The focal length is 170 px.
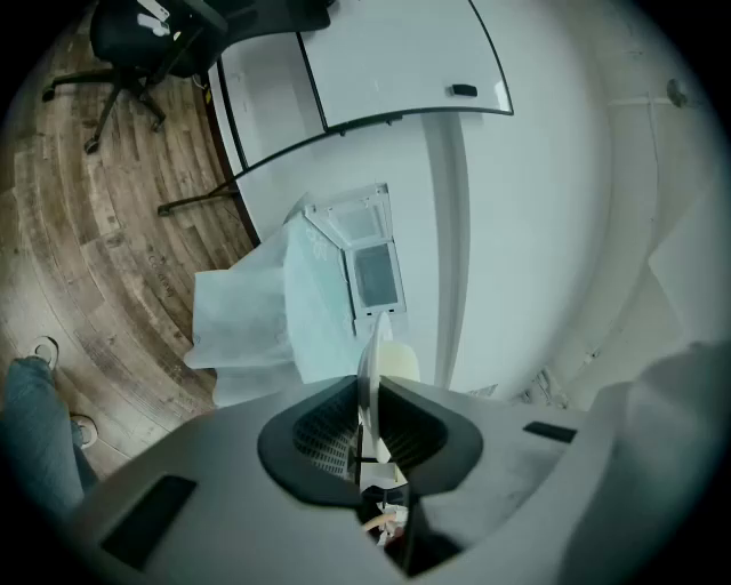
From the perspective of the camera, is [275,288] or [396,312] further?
[396,312]

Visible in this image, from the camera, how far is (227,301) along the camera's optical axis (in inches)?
12.85

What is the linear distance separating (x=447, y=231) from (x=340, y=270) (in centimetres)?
78.2

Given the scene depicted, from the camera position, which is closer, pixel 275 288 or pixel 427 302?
pixel 275 288

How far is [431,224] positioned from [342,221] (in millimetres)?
736

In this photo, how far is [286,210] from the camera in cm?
101.9

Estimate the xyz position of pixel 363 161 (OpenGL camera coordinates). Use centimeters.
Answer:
(-0.5, 75.2, -85.4)

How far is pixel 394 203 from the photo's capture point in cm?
98.5

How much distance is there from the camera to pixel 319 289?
0.517 m

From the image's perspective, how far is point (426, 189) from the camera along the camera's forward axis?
36.32 inches

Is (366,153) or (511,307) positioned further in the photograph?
(511,307)

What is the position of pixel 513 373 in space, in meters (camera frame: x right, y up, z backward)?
(1.994, -1.087, -1.763)

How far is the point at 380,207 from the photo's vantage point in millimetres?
484

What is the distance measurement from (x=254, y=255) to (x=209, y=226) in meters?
0.851

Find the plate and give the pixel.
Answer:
(370, 363)

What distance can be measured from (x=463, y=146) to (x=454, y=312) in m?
1.236

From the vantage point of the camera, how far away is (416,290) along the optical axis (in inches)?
51.77

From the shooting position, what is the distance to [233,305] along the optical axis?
328 millimetres
